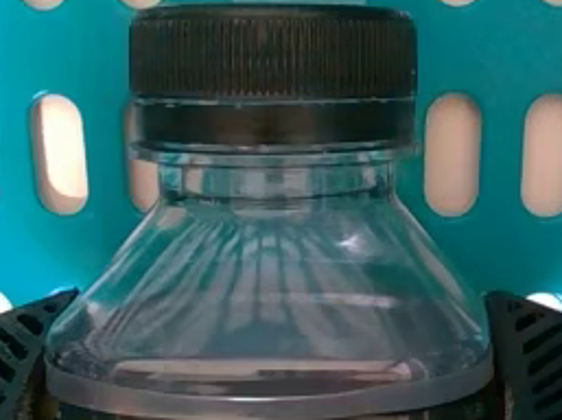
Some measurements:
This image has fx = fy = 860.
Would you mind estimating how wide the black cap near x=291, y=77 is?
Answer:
1.6 cm
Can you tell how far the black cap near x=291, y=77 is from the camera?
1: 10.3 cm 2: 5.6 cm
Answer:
1: 10.3 cm
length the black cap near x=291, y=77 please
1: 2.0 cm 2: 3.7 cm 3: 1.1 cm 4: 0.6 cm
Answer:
2: 3.7 cm
